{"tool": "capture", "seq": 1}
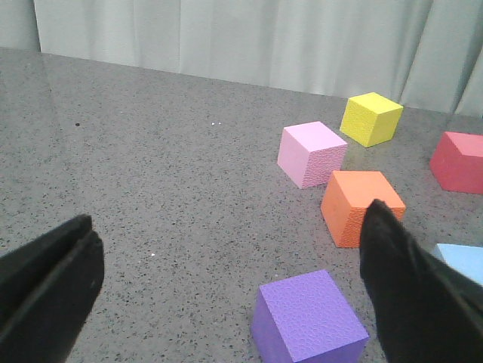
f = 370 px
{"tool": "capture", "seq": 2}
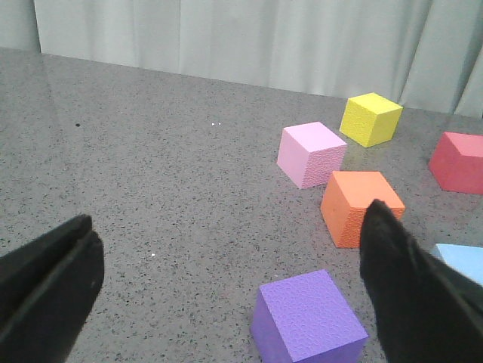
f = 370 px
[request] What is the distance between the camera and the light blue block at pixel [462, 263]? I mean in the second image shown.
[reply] 32.8 cm
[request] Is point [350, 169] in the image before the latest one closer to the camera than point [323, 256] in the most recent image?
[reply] no
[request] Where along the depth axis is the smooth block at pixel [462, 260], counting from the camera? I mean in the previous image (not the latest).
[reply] 32.8 cm
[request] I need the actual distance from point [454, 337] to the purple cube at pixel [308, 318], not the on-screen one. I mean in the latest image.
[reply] 21.5 cm
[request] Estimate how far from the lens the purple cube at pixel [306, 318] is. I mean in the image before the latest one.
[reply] 26.6 cm
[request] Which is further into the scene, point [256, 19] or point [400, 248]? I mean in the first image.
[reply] point [256, 19]
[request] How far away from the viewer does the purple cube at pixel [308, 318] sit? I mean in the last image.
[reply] 26.8 cm
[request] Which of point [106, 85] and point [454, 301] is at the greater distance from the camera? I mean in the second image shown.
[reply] point [106, 85]
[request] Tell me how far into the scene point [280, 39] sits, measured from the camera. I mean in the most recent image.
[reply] 69.3 cm
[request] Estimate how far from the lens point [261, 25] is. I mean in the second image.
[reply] 68.3 cm
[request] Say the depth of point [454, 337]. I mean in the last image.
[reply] 6.7 cm
